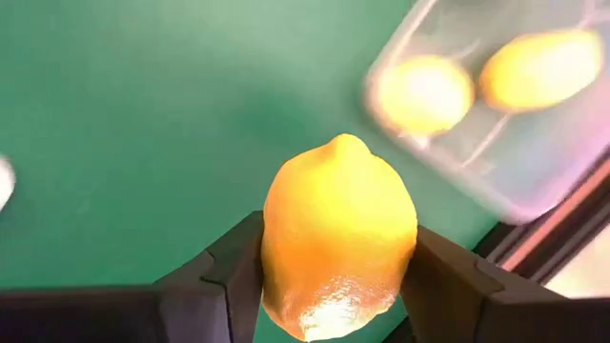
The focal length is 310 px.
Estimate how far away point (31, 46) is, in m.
0.211
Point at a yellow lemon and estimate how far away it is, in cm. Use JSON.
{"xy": [339, 234], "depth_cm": 7.7}
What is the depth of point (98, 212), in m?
0.249
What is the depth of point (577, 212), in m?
0.283
